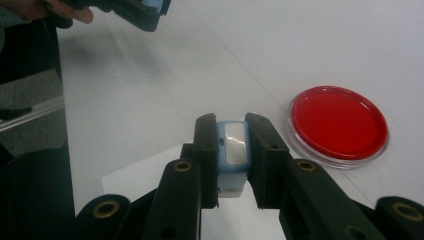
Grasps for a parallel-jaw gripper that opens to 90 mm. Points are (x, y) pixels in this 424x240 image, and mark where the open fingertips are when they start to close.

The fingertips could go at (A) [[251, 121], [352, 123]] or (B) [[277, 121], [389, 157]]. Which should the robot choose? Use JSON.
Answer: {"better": "B", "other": "finger_hits_object"}

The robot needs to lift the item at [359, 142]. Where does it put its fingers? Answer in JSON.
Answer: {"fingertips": [[286, 103], [386, 156]]}

